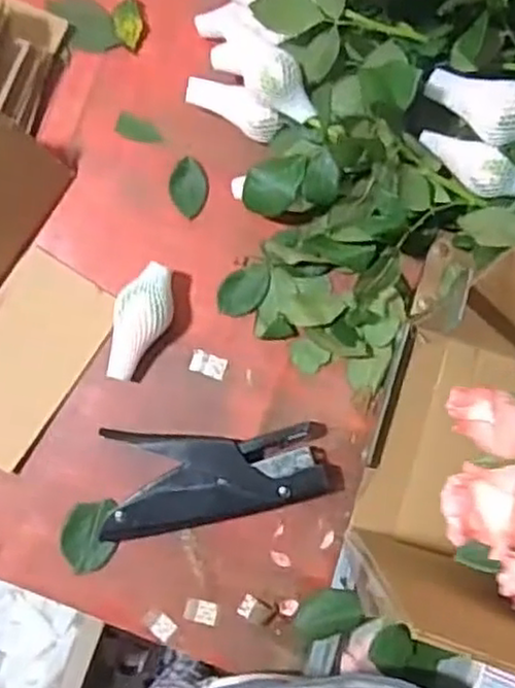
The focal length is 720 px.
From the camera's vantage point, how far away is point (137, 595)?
50.3 centimetres

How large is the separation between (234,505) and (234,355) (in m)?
0.104

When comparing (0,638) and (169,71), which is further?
(0,638)

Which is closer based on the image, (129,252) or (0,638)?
(129,252)

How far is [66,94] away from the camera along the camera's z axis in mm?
538

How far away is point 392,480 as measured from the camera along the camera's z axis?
48.1 cm

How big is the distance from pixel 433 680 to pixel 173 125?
0.428 metres

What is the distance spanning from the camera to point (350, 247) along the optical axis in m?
0.512

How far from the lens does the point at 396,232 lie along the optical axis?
0.464 metres

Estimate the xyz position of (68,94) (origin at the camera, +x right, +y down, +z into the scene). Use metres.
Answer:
(-0.136, -0.181, 0.539)

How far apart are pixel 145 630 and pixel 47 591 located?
7.1cm

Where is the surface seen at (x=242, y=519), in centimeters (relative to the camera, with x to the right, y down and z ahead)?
(-1.0, 12.3, 50.7)

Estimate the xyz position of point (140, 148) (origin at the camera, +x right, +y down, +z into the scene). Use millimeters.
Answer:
(-84, -142, 536)

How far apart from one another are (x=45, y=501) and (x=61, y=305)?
0.135 meters

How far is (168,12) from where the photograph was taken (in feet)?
1.779

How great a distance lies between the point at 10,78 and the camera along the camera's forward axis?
0.510 metres

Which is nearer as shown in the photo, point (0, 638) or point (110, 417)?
point (110, 417)

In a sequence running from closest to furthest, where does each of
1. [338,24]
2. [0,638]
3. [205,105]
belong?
[338,24] < [205,105] < [0,638]

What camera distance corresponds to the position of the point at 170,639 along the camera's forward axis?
49.8 centimetres

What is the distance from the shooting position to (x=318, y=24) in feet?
1.522

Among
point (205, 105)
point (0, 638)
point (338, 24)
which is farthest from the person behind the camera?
point (0, 638)

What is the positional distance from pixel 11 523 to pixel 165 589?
0.374 ft

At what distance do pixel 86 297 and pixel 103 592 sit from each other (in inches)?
8.01
